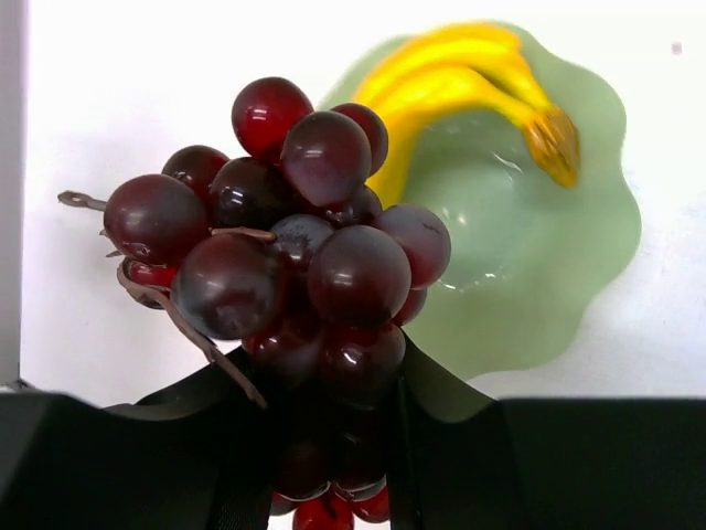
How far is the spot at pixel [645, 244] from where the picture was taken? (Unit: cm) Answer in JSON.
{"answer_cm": 26.4}
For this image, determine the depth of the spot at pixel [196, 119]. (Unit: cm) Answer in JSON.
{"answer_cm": 41.7}
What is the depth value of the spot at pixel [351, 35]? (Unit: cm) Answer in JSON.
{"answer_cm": 33.2}
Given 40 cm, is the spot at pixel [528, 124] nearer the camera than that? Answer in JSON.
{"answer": true}
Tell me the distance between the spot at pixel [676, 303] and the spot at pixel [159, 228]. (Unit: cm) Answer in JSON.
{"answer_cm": 29.3}
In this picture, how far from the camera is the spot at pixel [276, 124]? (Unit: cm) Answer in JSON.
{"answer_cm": 11.0}
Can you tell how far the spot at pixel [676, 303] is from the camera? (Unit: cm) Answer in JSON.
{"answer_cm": 26.0}
